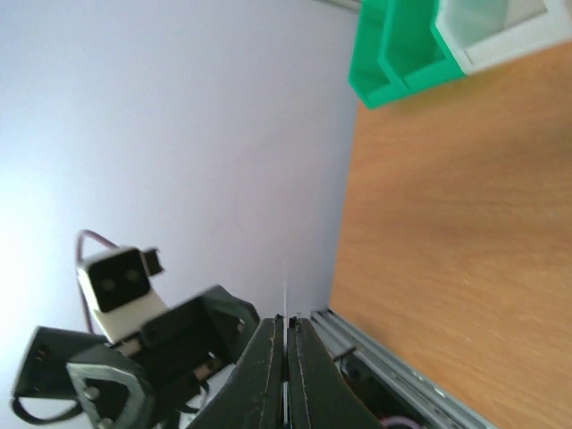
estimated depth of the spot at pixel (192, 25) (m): 0.73
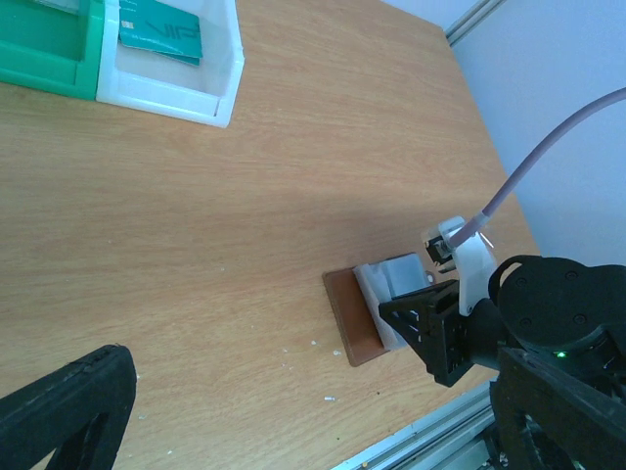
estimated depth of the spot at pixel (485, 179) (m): 0.72
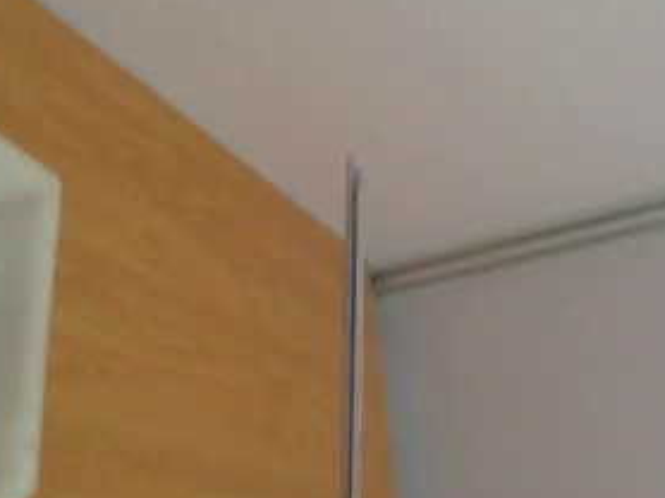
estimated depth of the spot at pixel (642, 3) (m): 0.64
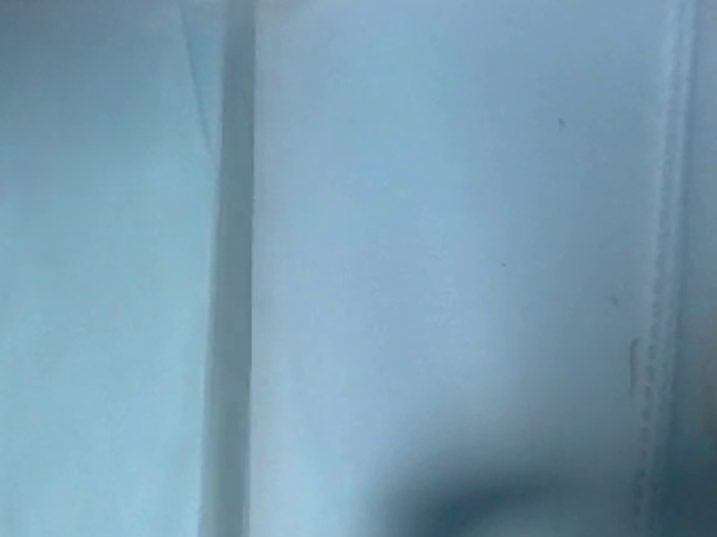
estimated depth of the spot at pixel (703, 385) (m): 0.07
